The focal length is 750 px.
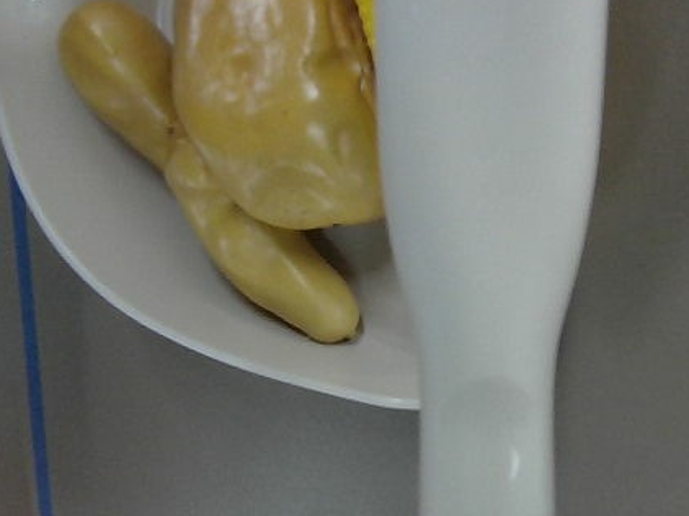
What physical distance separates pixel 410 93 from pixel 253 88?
0.10 m

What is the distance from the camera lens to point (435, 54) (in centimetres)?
11.6

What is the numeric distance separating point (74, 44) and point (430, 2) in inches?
6.93

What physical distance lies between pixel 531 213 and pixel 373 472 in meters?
0.17

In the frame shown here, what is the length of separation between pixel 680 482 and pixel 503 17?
148mm

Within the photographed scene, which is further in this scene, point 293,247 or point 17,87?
point 17,87

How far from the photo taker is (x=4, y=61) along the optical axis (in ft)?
0.86

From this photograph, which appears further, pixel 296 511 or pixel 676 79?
pixel 296 511

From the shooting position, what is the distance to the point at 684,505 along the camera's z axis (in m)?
0.20

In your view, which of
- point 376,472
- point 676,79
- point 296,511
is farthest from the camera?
point 296,511

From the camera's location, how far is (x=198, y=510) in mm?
312

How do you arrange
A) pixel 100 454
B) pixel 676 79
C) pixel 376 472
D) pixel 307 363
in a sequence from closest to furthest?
1. pixel 676 79
2. pixel 307 363
3. pixel 376 472
4. pixel 100 454

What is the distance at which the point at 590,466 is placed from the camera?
214 millimetres

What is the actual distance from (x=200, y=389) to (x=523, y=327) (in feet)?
0.69

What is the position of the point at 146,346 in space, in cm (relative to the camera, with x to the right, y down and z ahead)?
(-8.2, 3.7, 32.1)

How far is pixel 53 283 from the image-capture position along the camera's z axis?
0.35 metres

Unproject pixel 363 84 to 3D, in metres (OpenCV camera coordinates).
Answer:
(0.005, -0.047, 0.205)

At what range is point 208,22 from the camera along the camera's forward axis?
21.9 centimetres

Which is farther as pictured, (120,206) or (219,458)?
(219,458)

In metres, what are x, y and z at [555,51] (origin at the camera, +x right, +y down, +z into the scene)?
(0.032, -0.031, 0.114)

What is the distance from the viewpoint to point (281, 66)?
20.7cm

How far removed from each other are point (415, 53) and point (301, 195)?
10.3 centimetres

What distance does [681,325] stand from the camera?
7.73 inches
